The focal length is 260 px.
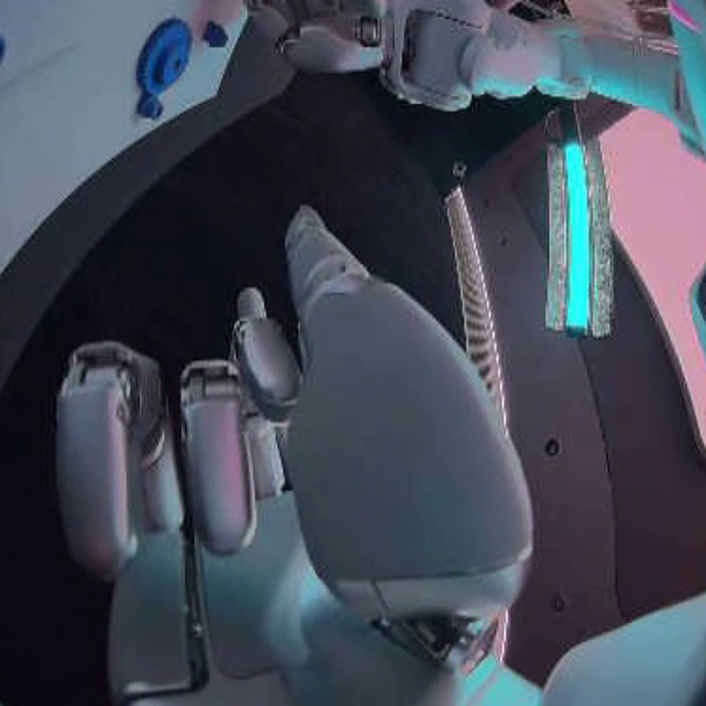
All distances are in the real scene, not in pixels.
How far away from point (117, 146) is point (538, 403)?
5.645ft

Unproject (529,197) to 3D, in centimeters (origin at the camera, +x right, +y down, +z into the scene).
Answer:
(153.1, -102.5, 173.2)

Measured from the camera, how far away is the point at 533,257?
155.6 centimetres

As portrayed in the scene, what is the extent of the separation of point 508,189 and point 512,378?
1.498 metres

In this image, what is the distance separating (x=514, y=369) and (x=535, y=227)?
3.170 ft

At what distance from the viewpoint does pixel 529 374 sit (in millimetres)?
1327

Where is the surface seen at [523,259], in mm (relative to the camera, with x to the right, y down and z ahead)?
(1280, -533, 1616)

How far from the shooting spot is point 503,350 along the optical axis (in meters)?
1.509

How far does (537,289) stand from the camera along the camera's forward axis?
146.7cm

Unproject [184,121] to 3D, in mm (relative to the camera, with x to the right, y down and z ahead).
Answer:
(-225, -255, 240)

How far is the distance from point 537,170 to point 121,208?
2724 mm

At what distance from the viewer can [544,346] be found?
4.307ft

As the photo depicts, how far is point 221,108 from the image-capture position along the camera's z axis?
1.049 feet

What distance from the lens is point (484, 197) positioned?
85.07 inches

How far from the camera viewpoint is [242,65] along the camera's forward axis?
10.77 inches

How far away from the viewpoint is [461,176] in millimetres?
2510
